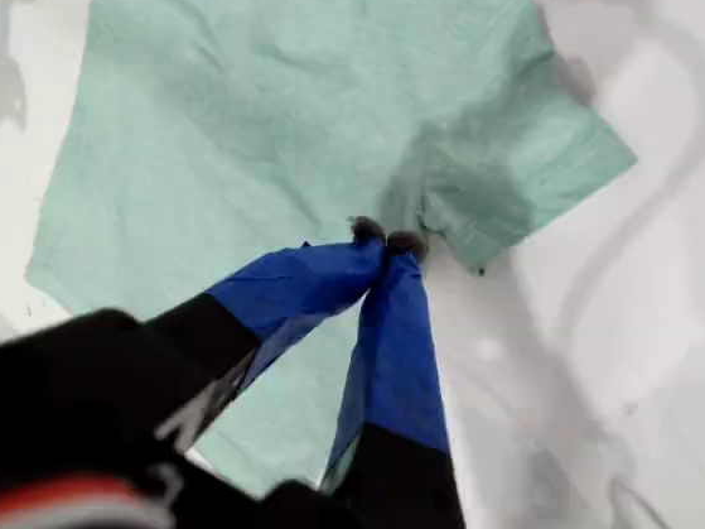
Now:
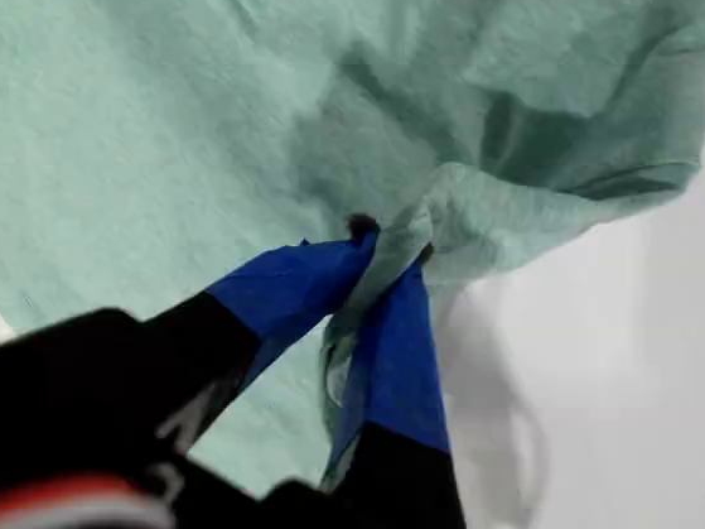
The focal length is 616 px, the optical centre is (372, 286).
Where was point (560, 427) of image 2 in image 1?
[552, 260]
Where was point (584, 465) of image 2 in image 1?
[585, 290]
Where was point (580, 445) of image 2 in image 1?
[574, 271]
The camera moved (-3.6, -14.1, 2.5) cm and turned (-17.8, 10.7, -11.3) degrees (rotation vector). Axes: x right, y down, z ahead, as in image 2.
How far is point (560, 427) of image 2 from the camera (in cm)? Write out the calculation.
In image 1: (552, 260)
Lens distortion: small
With the camera's turn undone = (552, 260) rotated by (17.8, -10.7, 11.3) degrees = (459, 91)
Disparity in y = 91 - 427 = -336 px
Pixels from centre = 91 - 286 = -195 px
Depth = (focal length * move down - pixels from centre * move ahead) / disparity = (616 * (-14.1) - (-195) * 2.5) / (-336) = (-8685.6 - (-487.5)) / (-336) = -8198.1 / (-336) = 24.4 cm
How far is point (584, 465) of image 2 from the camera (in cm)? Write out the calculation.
In image 1: (585, 290)
Lens distortion: small
With the camera's turn undone = (585, 290) rotated by (17.8, -10.7, 11.3) degrees = (482, 129)
Disparity in y = 129 - 465 = -336 px
Pixels from centre = 129 - 286 = -157 px
Depth = (focal length * move down - pixels from centre * move ahead) / disparity = (616 * (-14.1) - (-157) * 2.5) / (-336) = (-8685.6 - (-392.5)) / (-336) = -8293.1 / (-336) = 24.7 cm
